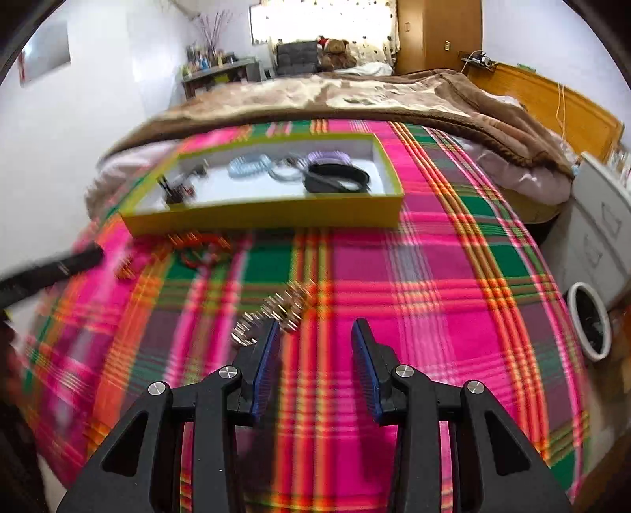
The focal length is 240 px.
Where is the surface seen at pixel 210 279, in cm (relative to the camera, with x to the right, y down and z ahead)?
(-7.8, 1.1, 17.3)

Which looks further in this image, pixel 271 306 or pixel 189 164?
pixel 189 164

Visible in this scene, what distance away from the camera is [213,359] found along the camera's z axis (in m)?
0.132

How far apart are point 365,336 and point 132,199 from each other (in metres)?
0.275

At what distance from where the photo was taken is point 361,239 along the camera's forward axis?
190 mm

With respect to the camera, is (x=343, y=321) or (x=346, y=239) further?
(x=346, y=239)

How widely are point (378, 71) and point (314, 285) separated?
8.137ft

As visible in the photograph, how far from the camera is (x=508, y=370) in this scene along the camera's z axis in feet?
0.353

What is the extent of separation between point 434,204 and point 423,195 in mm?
17

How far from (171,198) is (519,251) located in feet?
1.198

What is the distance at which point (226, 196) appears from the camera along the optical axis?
243mm

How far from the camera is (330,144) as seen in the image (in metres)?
0.281

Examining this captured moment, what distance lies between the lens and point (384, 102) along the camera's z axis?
2.640 ft

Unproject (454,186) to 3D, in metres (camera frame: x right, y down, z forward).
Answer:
(0.162, -0.090, 0.237)

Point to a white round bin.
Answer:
(590,328)

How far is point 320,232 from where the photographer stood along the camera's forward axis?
0.649 feet

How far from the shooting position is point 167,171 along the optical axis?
0.272m

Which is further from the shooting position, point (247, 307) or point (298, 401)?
point (247, 307)
